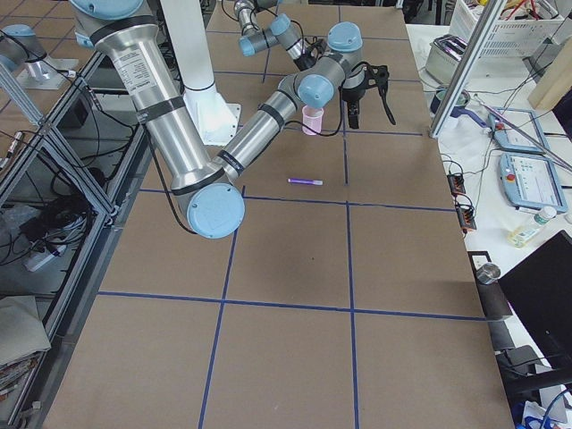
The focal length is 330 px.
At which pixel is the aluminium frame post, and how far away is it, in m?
(468, 66), 1.155 m
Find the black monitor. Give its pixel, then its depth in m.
(539, 289), 0.857 m
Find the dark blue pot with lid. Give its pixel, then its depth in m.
(459, 109), 1.629 m
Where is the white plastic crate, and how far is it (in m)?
(521, 27), 1.845 m
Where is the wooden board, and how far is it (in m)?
(557, 79), 1.589 m
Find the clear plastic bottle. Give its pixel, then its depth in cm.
(517, 238), 122.3 cm
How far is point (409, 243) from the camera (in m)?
1.145
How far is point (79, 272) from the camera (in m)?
1.899
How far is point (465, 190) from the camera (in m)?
1.387
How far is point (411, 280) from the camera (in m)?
1.064
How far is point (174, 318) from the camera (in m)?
0.993
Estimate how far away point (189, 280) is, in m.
1.063
